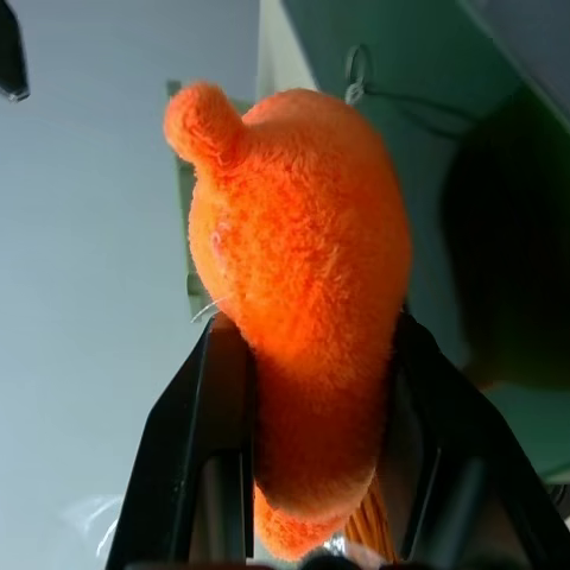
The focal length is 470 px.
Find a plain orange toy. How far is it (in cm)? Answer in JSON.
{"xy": [297, 225], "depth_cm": 6.8}
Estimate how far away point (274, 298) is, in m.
0.070
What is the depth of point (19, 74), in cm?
16.1
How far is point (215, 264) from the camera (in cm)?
7.5
